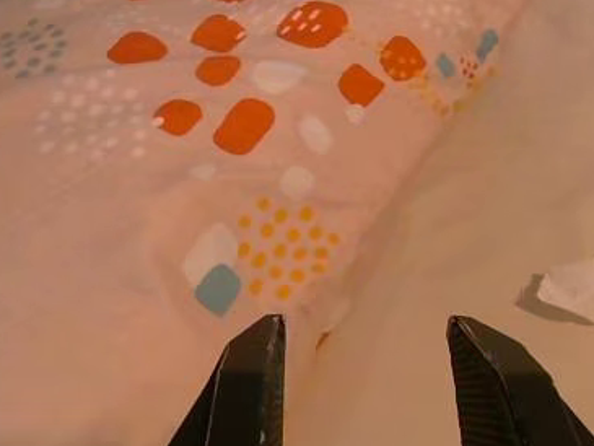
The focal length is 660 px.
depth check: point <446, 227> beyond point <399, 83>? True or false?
True
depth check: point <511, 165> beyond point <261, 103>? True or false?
True
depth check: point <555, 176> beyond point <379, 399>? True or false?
True
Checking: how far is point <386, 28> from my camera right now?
41.2 cm
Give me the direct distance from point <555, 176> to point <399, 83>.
17.6 cm
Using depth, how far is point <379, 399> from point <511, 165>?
22.2 cm
